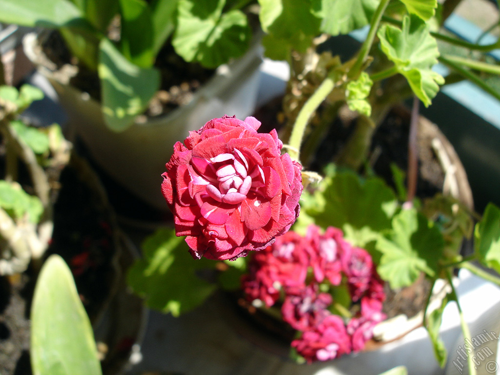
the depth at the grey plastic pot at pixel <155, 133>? Approximately 429 millimeters
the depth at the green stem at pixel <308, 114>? Approximately 307 millimeters
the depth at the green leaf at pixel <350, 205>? Approximately 407 millimeters
